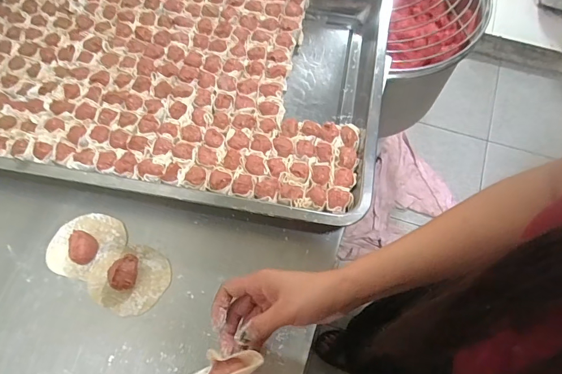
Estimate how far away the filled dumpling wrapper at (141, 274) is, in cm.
46.1
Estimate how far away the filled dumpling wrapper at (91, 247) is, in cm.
47.5
